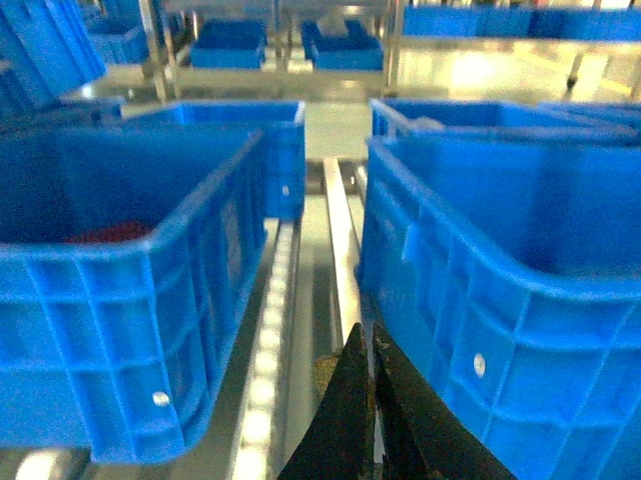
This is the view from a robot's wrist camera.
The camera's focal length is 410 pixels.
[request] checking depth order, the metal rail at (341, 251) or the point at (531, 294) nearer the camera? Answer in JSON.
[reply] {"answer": "point at (531, 294)"}
